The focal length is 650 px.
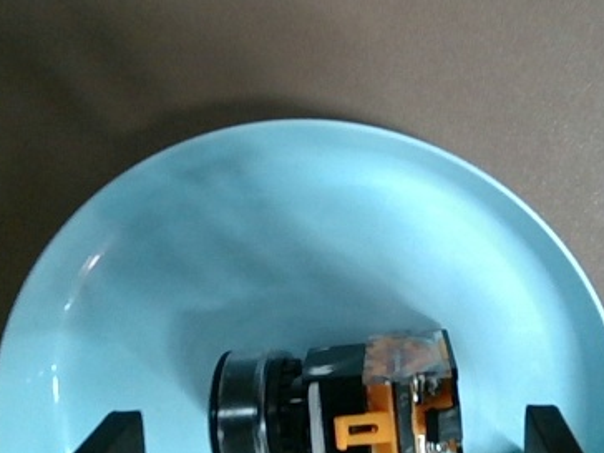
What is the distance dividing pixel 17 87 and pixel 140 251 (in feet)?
0.20

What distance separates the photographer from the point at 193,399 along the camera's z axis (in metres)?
0.21

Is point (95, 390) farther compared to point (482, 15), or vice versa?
point (95, 390)

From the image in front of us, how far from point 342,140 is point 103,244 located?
77 mm

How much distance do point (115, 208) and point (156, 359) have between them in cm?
5.0

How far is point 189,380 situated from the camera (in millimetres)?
209

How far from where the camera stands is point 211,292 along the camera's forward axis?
20.3 cm

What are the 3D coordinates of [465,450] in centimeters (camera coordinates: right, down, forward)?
(5.1, 7.0, 20.1)

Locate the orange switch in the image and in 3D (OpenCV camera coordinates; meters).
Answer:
(340, 414), at (0.011, 0.049, 0.173)

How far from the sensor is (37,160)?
8.05 inches

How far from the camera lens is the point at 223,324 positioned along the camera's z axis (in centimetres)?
20.4

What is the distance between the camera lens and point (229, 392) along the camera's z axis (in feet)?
0.59

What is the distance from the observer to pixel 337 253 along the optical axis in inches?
7.67

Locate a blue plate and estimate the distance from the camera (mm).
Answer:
(324, 223), 193 mm

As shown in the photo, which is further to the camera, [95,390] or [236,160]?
[95,390]

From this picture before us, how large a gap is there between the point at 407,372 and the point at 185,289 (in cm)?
7.3

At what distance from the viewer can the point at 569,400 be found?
19.1cm

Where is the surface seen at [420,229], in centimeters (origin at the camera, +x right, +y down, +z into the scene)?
(3.5, 0.1, 19.0)
